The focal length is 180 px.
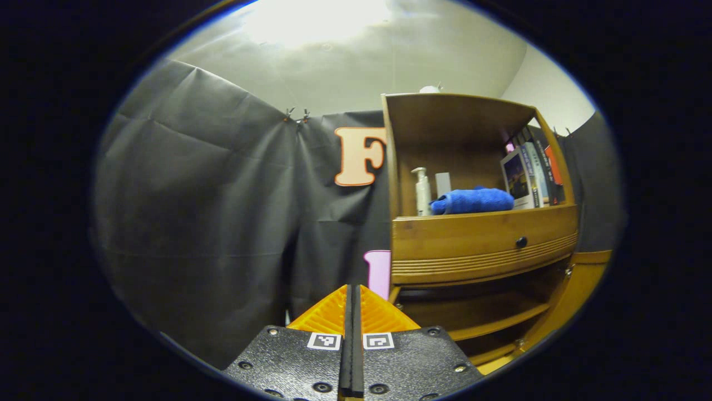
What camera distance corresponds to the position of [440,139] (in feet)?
2.078

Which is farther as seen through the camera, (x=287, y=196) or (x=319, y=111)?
(x=319, y=111)

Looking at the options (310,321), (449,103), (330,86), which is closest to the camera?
(310,321)

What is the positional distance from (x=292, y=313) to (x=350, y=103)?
1.207m

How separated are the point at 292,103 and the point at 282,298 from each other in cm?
124.7

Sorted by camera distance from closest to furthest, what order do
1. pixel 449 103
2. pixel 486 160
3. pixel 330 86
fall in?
pixel 449 103 → pixel 486 160 → pixel 330 86

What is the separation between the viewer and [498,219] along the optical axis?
0.855 feet

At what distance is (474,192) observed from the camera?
1.052ft

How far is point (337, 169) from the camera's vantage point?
770mm

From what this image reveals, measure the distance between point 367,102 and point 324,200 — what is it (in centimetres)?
66.7

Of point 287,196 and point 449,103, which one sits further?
point 287,196

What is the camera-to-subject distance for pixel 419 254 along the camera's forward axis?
0.982ft

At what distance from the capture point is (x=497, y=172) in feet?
1.875

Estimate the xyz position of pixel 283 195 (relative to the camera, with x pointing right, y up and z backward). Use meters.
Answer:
(-0.274, 0.031, -0.633)

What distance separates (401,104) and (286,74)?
34.90 inches

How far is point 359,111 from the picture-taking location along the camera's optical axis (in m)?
0.837

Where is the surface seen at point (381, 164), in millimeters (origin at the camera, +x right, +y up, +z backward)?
(114, 190, -755)

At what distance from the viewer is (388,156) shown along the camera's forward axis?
0.391 m

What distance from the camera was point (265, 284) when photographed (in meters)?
0.458

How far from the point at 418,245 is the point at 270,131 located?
72.3 cm

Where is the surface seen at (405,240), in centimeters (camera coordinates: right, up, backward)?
(9.2, -8.0, -31.3)

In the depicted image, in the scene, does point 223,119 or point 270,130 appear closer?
point 223,119

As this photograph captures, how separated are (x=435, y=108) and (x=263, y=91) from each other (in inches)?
43.22
